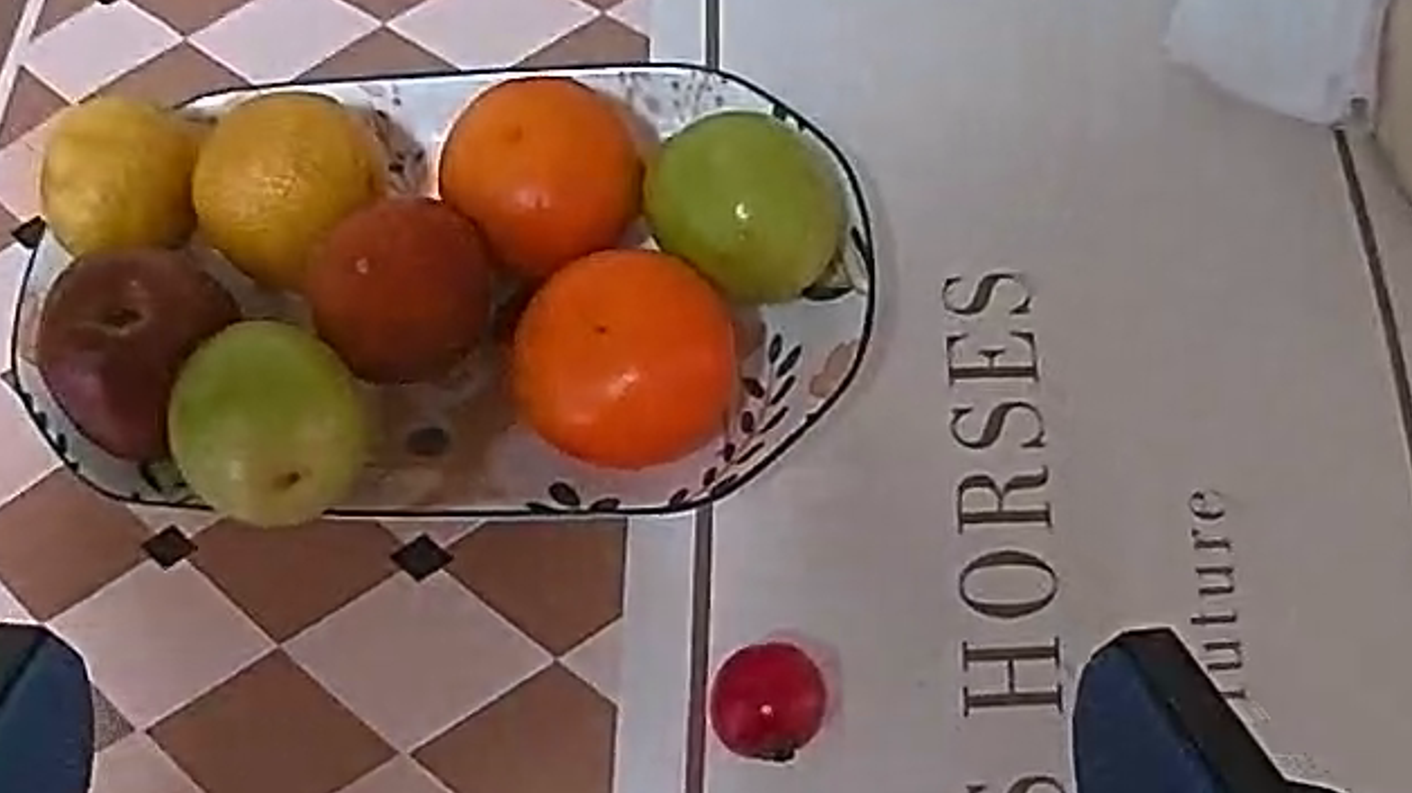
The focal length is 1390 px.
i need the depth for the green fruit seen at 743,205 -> approx. 39.2 centimetres
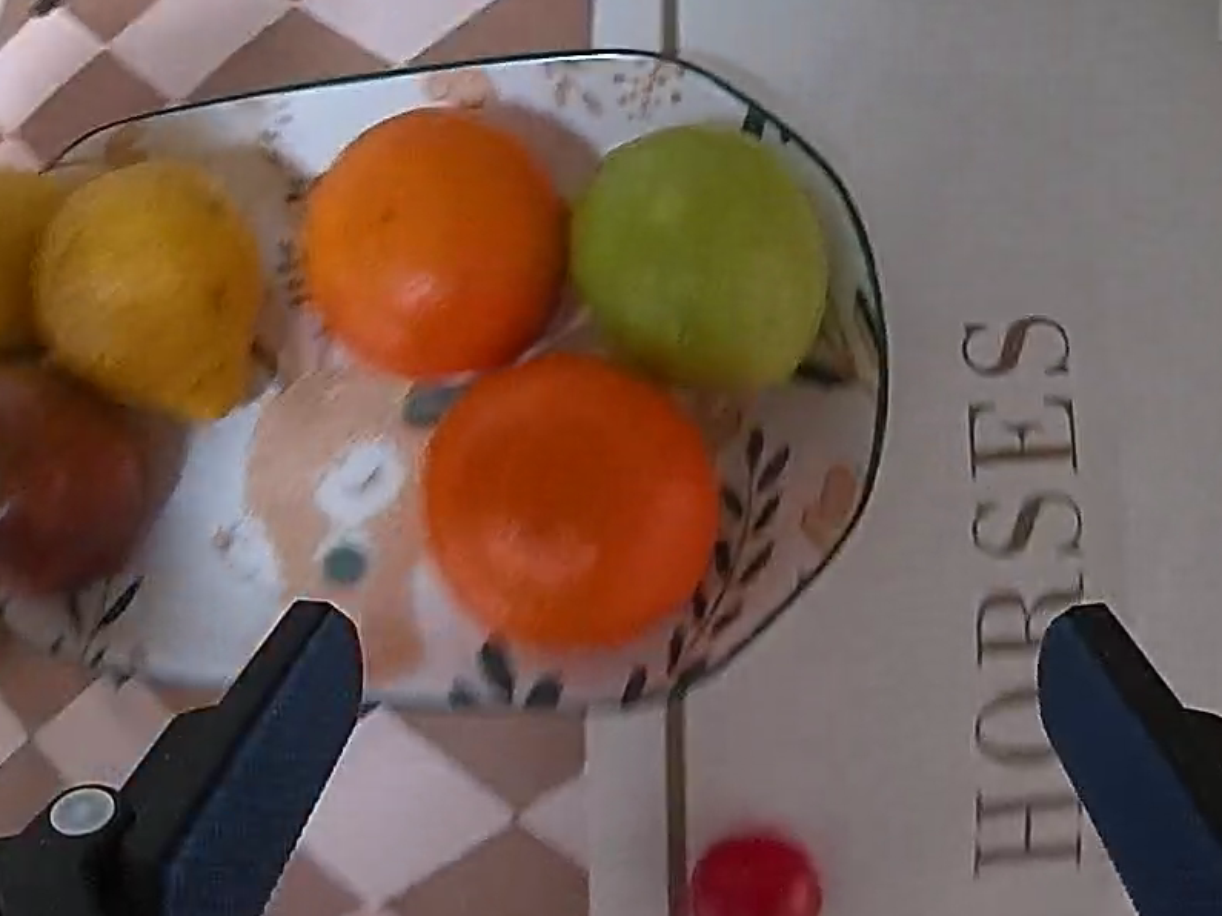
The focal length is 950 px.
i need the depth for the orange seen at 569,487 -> approx. 17.8 centimetres
